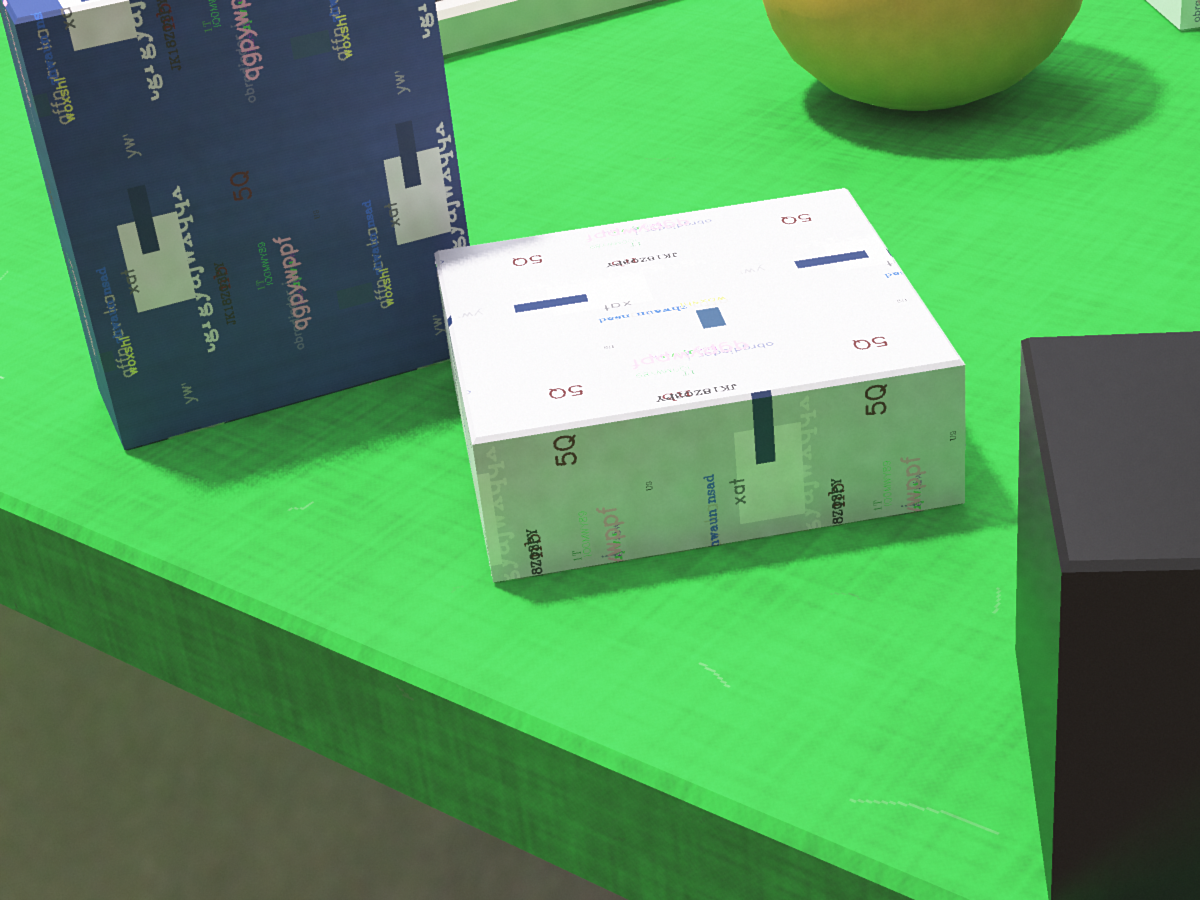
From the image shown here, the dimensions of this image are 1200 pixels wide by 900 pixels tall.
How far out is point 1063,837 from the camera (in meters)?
0.247

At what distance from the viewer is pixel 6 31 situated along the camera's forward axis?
1.178 feet

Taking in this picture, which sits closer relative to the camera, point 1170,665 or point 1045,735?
point 1170,665

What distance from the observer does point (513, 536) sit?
32.6 centimetres

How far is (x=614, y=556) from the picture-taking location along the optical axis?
33.1cm

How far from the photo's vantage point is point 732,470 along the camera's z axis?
1.070 feet

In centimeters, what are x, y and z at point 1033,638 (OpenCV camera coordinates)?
(5.9, 2.5, 26.7)

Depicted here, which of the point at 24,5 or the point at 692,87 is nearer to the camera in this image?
the point at 24,5

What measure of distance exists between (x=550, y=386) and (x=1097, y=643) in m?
0.122

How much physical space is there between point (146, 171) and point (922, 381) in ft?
0.473

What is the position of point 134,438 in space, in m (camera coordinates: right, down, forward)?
(-0.089, -0.002, 0.380)

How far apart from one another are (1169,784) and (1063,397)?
0.168 feet

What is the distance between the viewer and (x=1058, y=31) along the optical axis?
1.521 ft

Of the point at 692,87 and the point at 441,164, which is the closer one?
the point at 441,164

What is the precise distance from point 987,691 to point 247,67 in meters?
0.171

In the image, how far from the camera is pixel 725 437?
12.71 inches

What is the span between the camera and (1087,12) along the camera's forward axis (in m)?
0.535

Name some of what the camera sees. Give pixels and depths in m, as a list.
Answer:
- box (696,383): 0.324 m
